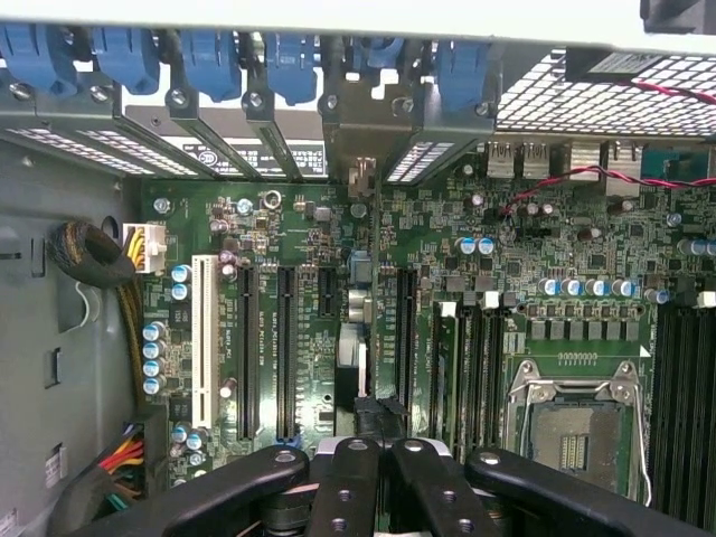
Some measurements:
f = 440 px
In this photo, of pixel (650, 395) and pixel (20, 56), the more distant one is pixel (650, 395).
In this photo, of pixel (37, 284) and pixel (453, 397), the one closer to the camera is pixel (37, 284).
Taking depth into account, pixel (650, 395) and pixel (460, 316) are 12.2 centimeters apart.
